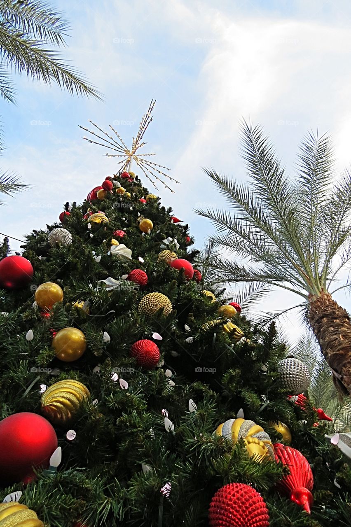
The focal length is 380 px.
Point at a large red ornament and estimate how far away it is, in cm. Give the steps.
Position in the image: (296, 476)
Edges: (284, 444), (309, 514)
Size in pixels = √((309 - 284)² + (514 - 444)²) = 74 px
Actual size ≈ 19.4 cm
Distance from the camera = focal length · actual size / size in pixels = 380 · 19.4 / 74 = 99.6 cm
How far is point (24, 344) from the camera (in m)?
1.29
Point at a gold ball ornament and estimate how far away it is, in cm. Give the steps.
Position in the image: (249, 436)
Edges: (222, 423), (273, 452)
Size in pixels = √((273 - 222)² + (452 - 423)²) = 59 px
Actual size ≈ 16.6 cm
Distance from the camera = focal length · actual size / size in pixels = 380 · 16.6 / 59 = 106.9 cm
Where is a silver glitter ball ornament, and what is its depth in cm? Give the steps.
Position in the image: (294, 376)
Edges: (285, 359), (303, 392)
Size in pixels = √((303 - 285)² + (392 - 359)²) = 38 px
Actual size ≈ 14.0 cm
Distance from the camera = focal length · actual size / size in pixels = 380 · 14.0 / 38 = 140.0 cm
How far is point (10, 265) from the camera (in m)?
1.77
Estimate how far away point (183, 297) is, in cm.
180.0
